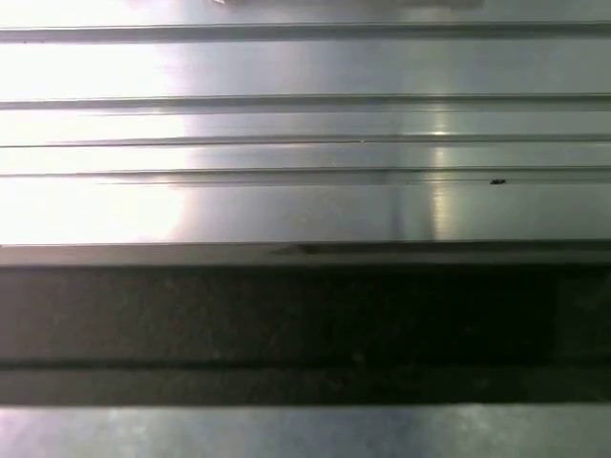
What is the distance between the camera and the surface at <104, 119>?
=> 21.1 centimeters
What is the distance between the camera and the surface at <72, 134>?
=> 21.2 centimeters
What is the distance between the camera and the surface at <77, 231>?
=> 21.5 centimeters
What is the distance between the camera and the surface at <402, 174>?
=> 21.3 centimeters
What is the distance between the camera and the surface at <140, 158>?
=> 21.4 centimeters
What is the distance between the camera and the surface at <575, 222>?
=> 21.3 centimeters
